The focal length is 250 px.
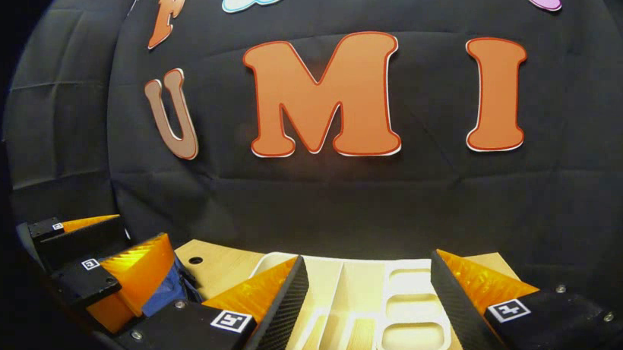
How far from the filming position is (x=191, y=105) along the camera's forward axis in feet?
2.135

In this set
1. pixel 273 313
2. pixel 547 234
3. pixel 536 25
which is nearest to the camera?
pixel 273 313

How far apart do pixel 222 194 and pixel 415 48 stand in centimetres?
71.0

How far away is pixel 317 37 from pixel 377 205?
49.5cm

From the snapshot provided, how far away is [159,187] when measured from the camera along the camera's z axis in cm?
83.3

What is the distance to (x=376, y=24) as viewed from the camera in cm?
43.7

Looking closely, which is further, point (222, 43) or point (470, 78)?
point (222, 43)

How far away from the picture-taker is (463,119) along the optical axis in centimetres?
45.2

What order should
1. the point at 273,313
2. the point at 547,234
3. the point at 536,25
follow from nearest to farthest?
the point at 273,313, the point at 536,25, the point at 547,234

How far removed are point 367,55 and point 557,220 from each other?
787 millimetres

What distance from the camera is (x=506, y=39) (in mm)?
342

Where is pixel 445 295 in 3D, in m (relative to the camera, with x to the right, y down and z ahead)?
(0.070, 0.081, 0.105)

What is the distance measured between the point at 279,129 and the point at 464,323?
0.574 meters

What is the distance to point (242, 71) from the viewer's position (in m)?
0.569

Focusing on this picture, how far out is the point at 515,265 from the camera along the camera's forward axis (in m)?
0.535

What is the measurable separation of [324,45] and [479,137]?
0.439m

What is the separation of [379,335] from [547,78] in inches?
28.54

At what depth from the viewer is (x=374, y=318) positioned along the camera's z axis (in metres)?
0.433

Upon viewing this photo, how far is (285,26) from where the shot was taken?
49.9 cm

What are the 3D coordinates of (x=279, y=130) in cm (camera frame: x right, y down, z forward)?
(-8.2, -12.2, 58.9)

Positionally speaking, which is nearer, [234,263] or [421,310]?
[421,310]

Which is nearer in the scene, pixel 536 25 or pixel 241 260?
pixel 536 25

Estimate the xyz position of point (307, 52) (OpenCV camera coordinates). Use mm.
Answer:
(-21, -324, 505)
